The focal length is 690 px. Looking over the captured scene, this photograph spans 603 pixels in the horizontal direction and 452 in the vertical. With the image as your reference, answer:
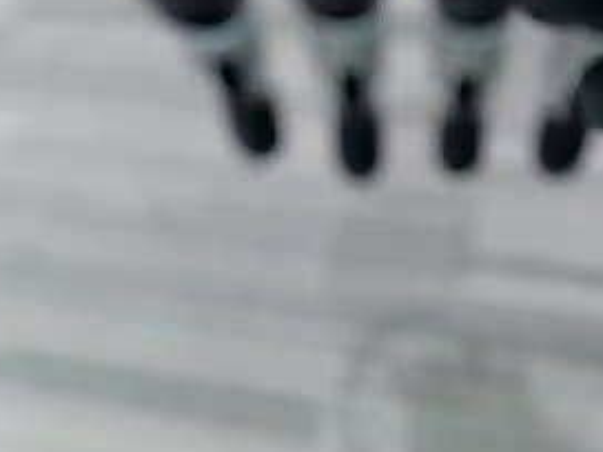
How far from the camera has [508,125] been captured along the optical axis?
442 millimetres

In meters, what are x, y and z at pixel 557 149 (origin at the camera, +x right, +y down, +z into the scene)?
(0.076, -0.023, 0.200)

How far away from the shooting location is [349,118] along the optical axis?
17.9 cm

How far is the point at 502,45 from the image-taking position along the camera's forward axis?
0.160 metres

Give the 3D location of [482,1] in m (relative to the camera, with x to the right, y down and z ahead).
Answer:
(0.036, -0.045, 0.138)

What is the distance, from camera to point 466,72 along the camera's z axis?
6.68 inches

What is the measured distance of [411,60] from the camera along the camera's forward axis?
48.3 cm

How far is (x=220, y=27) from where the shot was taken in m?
0.140

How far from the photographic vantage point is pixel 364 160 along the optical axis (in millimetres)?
193

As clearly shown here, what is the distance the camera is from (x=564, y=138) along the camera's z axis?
0.646ft

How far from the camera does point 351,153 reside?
0.628 feet
